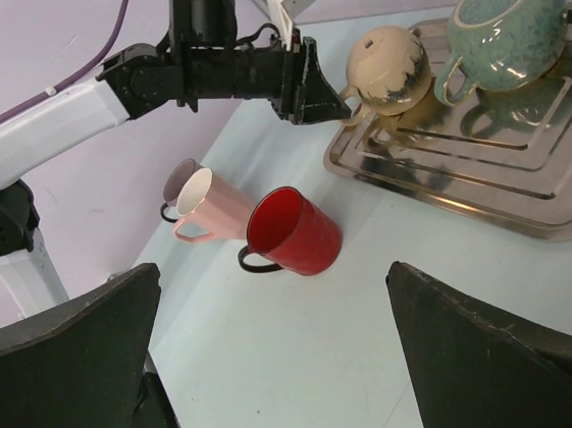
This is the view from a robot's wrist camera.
Tell me the width of the tan mug at pixel (388, 68) in the real world. (Unit: inches)
3.9
How far is it from the red mug at pixel (314, 243) over to the tray at pixel (507, 160)? (Unit: inches)
8.5
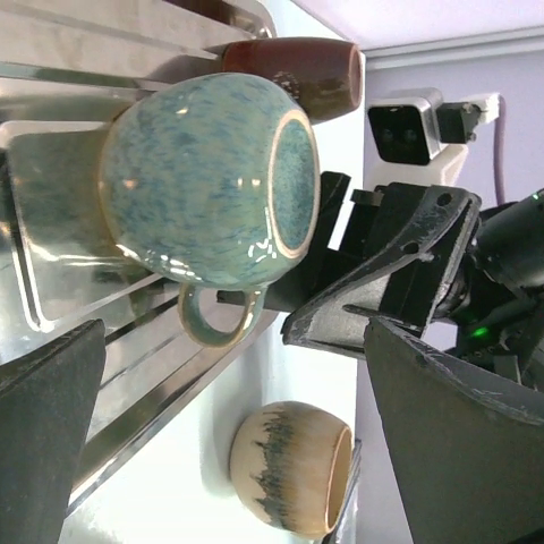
Tell me the width of the mug at pixel (209, 184) in the real world. (Unit: inches)
4.2
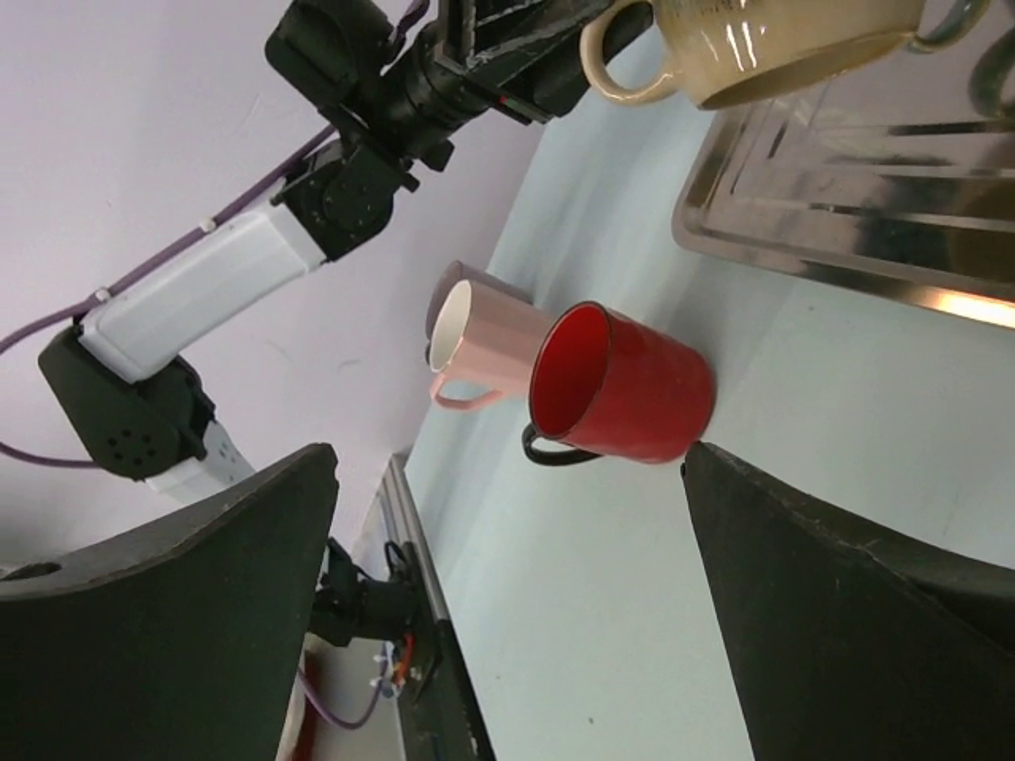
Tell me the width of the red mug at pixel (619, 389) in the real world. (Unit: inches)
3.2
